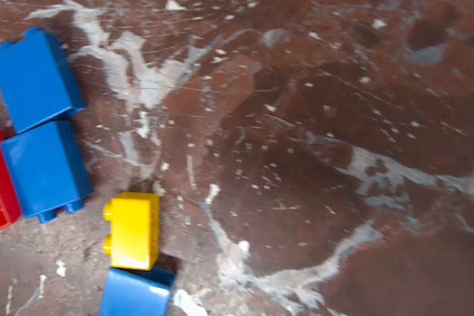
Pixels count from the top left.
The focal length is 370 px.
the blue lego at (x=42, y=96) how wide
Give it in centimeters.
3.6 centimeters.
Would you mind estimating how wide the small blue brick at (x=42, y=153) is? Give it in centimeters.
3.5 centimeters.
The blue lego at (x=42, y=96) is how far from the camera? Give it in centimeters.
17.9 centimeters.
